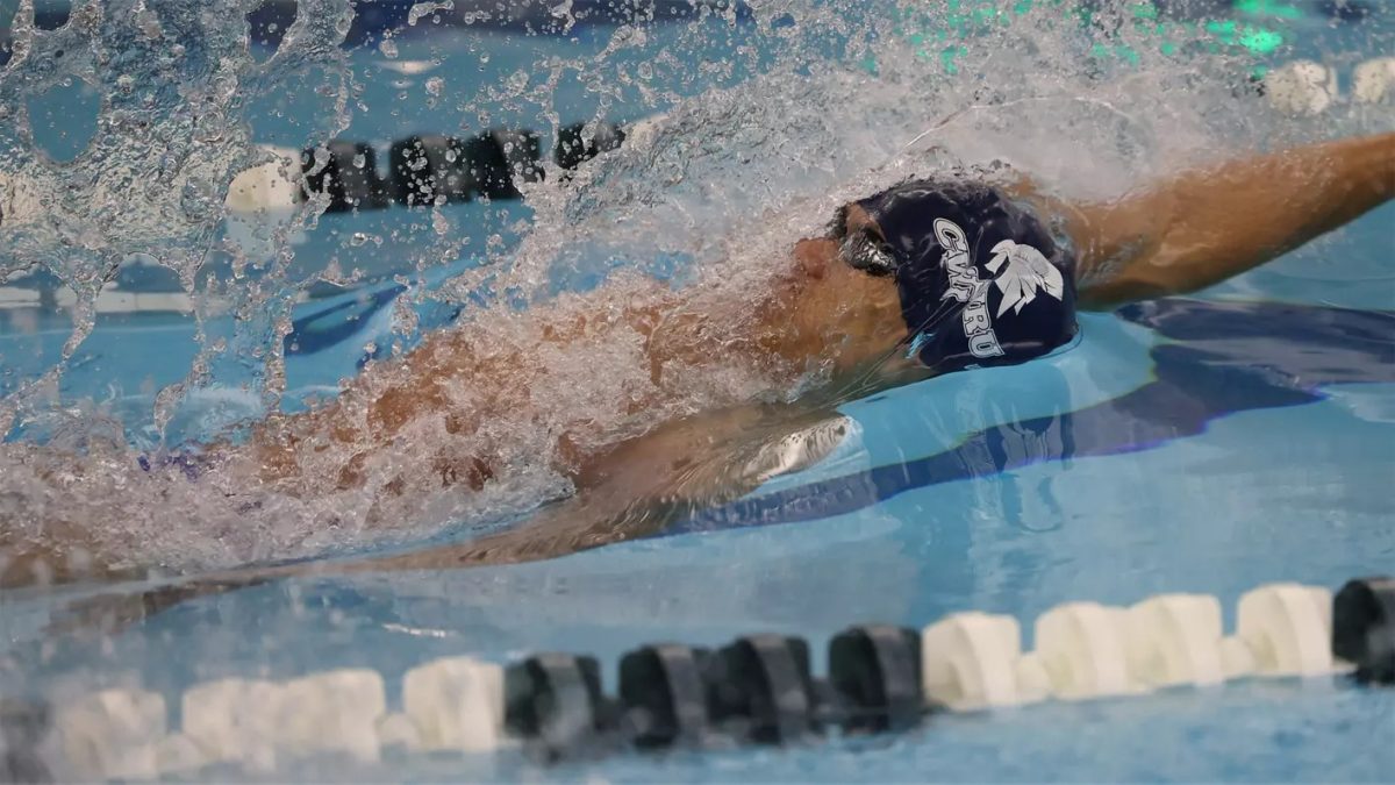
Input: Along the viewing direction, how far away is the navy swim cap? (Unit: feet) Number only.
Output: 5.3
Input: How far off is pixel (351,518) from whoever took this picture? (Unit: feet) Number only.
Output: 5.1
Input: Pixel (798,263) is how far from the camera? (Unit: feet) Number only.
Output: 5.4
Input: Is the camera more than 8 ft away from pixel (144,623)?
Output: No.
